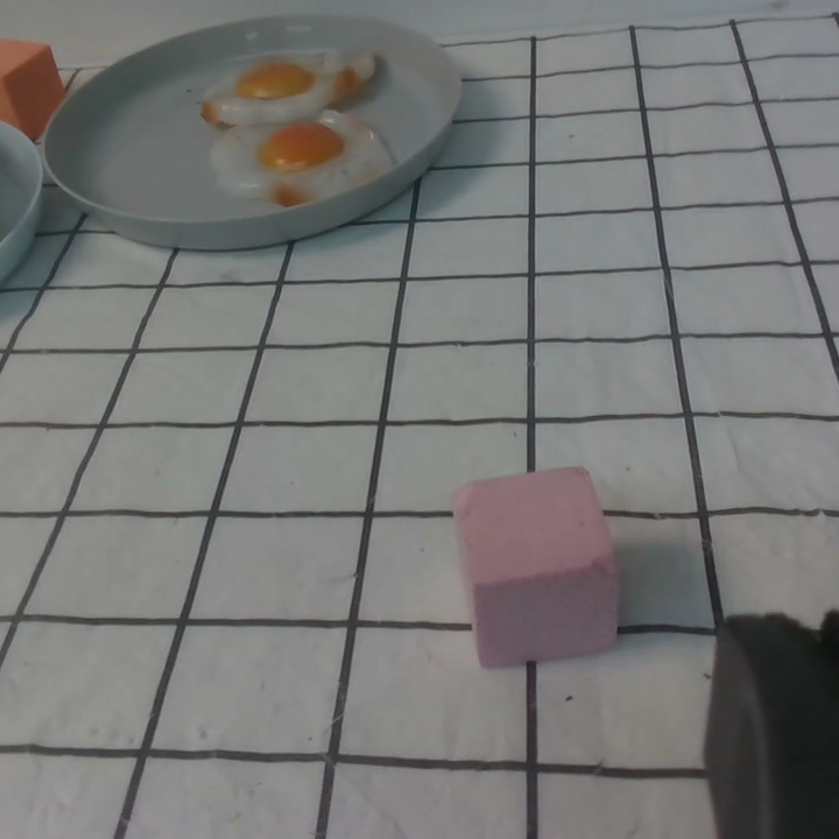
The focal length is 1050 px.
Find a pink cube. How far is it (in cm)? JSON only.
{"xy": [538, 564], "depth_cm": 24.7}
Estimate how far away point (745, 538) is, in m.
0.290
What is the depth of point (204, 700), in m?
0.277
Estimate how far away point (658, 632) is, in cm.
27.3
